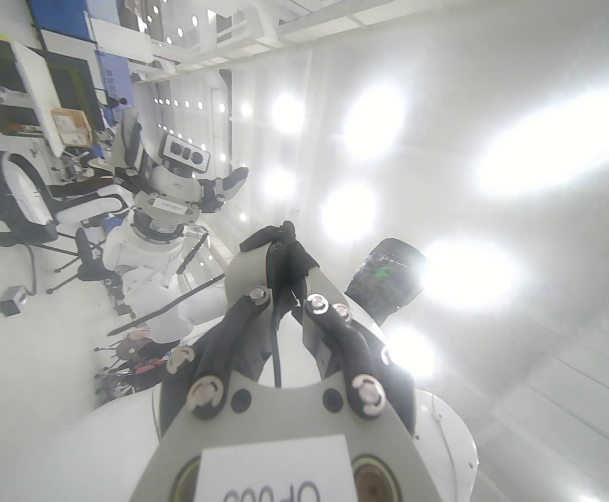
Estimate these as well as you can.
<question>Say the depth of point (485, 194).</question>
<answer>230 centimeters.</answer>
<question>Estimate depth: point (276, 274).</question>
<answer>12 centimeters.</answer>
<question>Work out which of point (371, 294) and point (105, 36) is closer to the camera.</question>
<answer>Point (371, 294).</answer>
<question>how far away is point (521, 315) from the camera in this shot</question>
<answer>231 centimeters.</answer>
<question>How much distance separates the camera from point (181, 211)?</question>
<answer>27 centimeters.</answer>
